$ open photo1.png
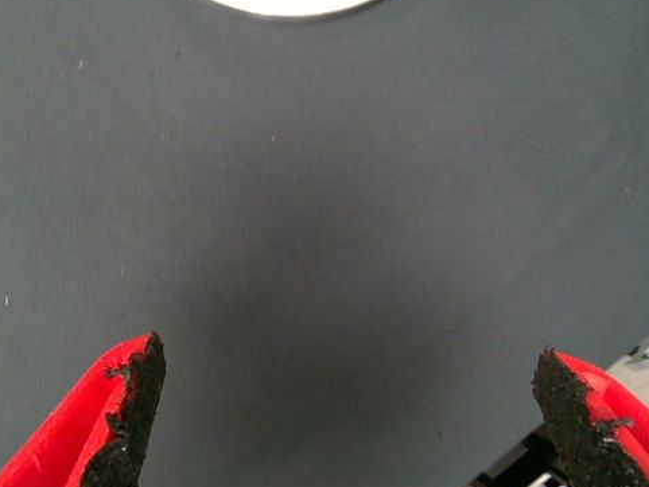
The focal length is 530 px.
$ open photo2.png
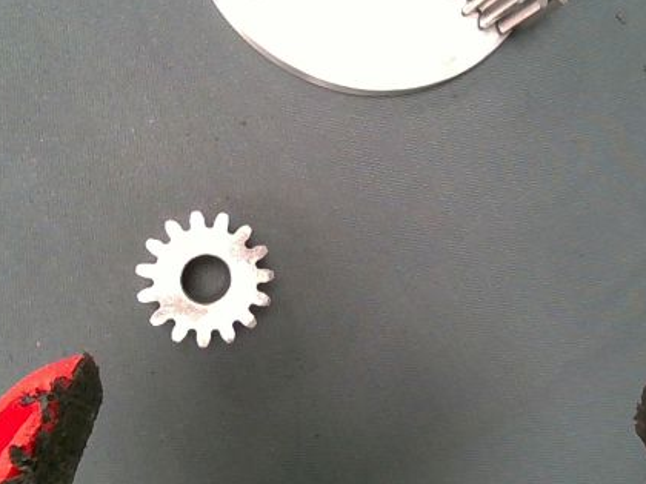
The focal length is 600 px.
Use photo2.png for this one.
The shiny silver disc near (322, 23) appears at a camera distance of 207 mm.
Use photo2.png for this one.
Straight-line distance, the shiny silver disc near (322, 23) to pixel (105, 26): 73 mm.
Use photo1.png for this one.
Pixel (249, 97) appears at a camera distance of 179 mm.
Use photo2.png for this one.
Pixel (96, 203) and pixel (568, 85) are 184 mm apart.
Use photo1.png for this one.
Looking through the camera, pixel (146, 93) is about 171 mm away.
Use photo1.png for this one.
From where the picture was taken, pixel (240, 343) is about 189 mm away.
